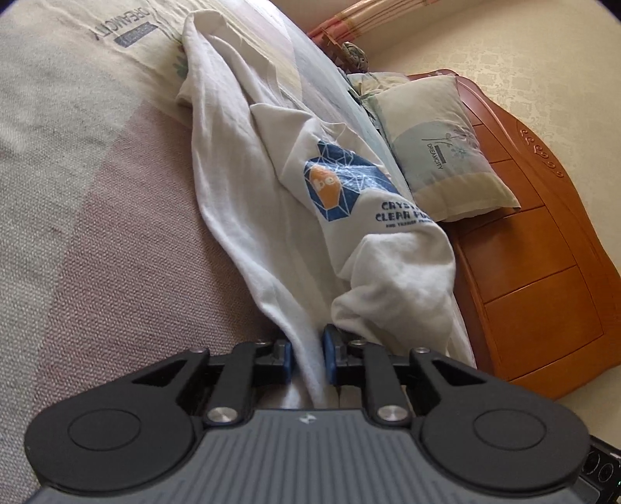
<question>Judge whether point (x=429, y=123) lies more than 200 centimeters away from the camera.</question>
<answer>no</answer>
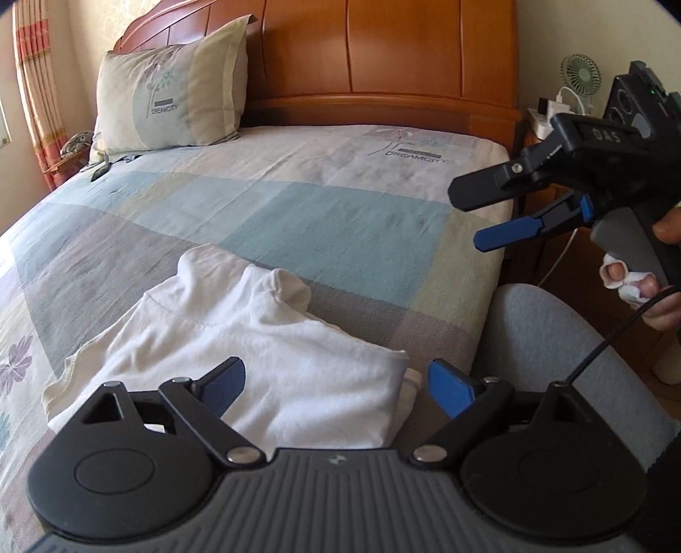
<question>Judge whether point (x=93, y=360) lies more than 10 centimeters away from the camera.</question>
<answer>yes</answer>
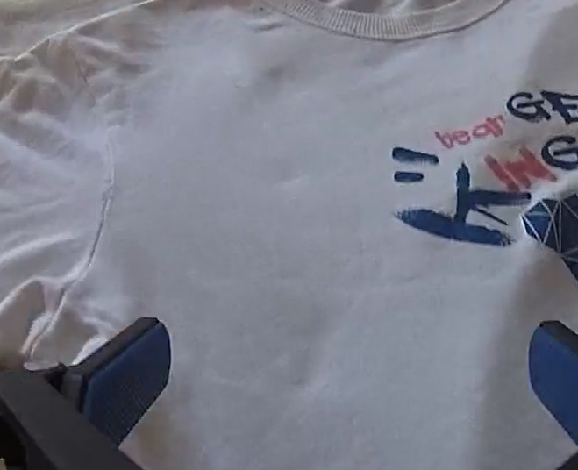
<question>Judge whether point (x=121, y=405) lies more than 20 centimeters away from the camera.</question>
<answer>no</answer>
